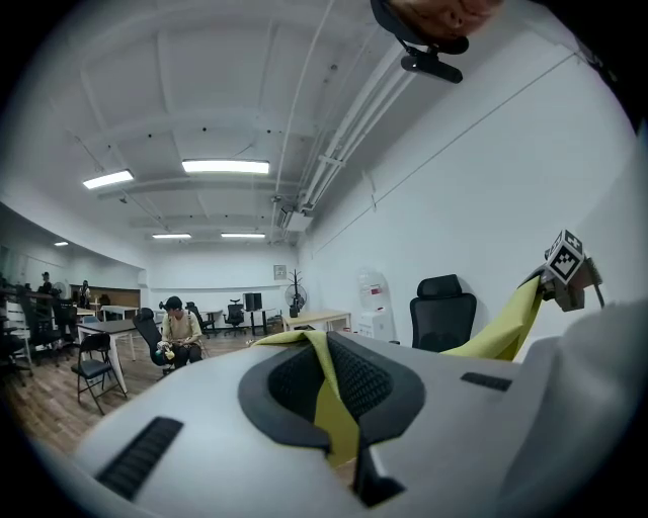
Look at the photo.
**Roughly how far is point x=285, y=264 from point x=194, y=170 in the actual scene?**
roughly 429.8 cm

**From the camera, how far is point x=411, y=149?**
roughly 123.1 cm

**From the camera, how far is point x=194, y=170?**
roughly 148.6 cm

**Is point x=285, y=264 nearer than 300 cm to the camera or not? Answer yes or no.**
no

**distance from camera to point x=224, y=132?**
roughly 170.7 cm

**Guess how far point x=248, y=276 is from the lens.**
roughly 490.6 cm

